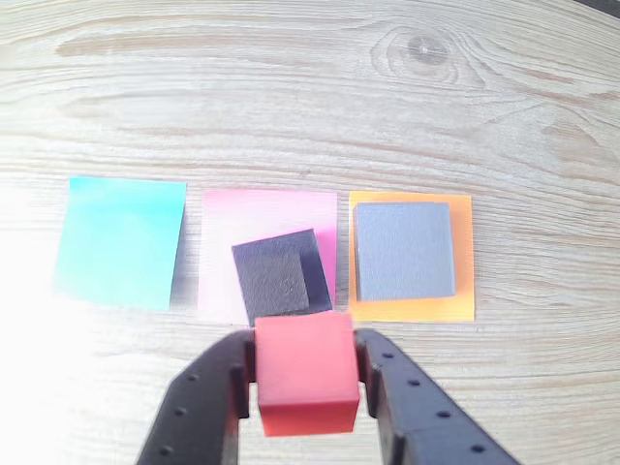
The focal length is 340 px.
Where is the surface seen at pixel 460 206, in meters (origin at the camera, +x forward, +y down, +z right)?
(0.318, -0.029, 0.144)

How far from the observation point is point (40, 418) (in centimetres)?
29.6

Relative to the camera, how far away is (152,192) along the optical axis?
0.306 m

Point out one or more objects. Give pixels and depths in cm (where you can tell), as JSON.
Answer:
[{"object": "larger grey block", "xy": [405, 250]}, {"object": "pink paper square", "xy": [266, 218], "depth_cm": 30.7}, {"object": "blue square", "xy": [121, 240]}, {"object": "orange square", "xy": [463, 291], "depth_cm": 31.1}, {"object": "small red cube", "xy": [305, 372]}]

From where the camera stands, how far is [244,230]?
0.306m

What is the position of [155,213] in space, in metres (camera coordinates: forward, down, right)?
(0.303, -0.021, -0.137)

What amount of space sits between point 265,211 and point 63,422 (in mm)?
261

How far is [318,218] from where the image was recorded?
0.309 m

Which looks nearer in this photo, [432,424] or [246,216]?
[432,424]

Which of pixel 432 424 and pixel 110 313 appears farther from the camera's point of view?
pixel 110 313

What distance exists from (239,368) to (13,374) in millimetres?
321

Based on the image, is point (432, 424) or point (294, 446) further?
point (294, 446)

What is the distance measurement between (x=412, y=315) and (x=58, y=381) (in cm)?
32.3

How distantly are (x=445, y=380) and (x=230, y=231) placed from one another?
23.7 cm

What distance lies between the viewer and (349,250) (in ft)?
1.010

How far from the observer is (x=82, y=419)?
297 mm

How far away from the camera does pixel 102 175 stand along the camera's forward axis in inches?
12.10

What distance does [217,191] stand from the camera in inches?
12.24
